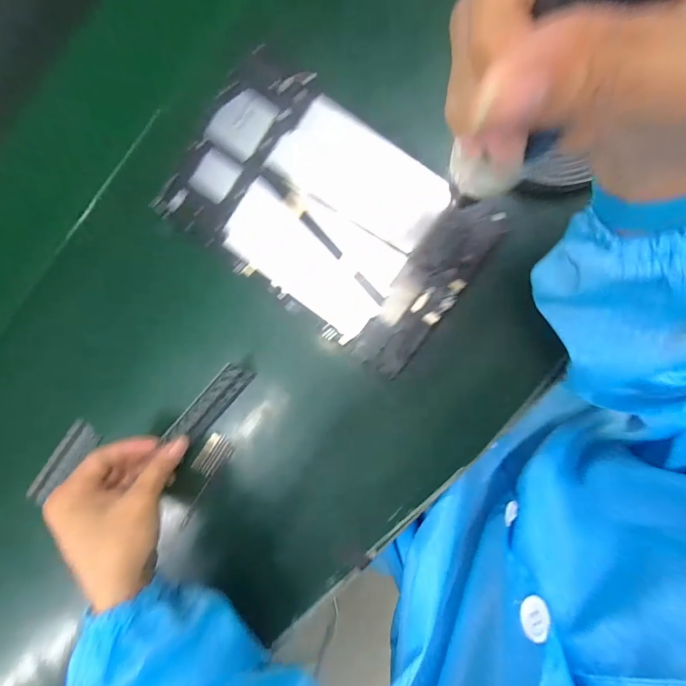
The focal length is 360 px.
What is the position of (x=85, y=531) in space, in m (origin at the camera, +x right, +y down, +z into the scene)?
(-0.174, 0.127, 0.247)

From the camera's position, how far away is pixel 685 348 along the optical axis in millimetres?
194

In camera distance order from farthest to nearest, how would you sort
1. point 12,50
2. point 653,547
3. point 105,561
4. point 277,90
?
point 12,50, point 277,90, point 105,561, point 653,547

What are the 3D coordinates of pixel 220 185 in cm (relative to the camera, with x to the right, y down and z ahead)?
(-9.6, -12.4, 28.7)

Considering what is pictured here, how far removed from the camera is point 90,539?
24.6cm

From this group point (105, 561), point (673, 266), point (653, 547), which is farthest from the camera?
point (105, 561)

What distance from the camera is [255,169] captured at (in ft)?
0.930

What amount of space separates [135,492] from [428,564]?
0.224m

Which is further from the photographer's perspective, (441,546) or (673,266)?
(441,546)

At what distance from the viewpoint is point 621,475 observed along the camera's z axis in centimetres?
25.2

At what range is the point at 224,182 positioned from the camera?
287 millimetres

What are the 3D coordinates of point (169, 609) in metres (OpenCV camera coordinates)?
(-0.118, 0.182, 0.248)

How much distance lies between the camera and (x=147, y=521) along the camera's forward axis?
0.262 meters

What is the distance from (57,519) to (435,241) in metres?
0.328

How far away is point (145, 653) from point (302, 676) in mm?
150

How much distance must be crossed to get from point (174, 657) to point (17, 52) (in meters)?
0.519

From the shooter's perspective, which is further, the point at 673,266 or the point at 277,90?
the point at 277,90

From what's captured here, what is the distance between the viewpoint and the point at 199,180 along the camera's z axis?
29.1cm

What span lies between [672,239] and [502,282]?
0.497ft

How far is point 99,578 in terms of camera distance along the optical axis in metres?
0.240

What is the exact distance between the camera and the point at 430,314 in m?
0.270

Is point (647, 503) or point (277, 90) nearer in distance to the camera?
point (647, 503)

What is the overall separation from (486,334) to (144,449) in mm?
310
